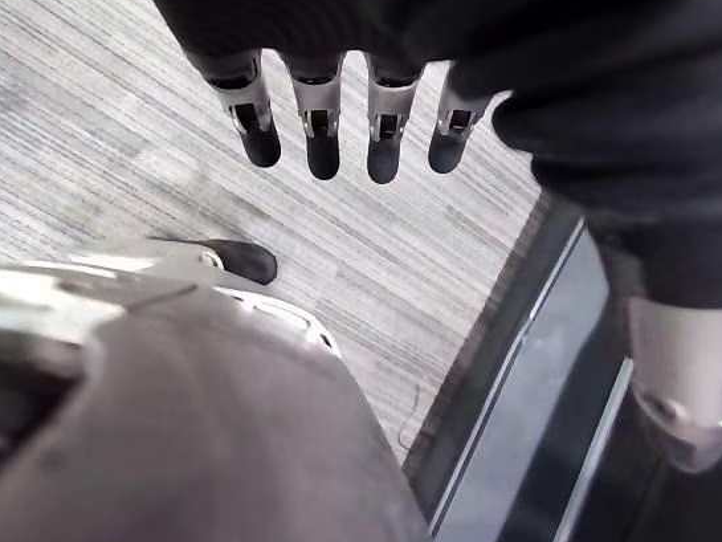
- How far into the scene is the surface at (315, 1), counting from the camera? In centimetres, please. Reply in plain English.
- It's about 6.9 centimeters away.
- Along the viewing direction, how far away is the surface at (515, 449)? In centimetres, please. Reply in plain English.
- The surface at (515, 449) sits about 52.8 centimeters away.
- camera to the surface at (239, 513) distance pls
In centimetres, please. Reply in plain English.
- It's 8.0 centimeters away.
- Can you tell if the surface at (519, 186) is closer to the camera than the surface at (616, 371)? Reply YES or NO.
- NO
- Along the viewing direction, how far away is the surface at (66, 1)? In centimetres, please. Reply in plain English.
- Roughly 49.3 centimeters from the viewpoint.
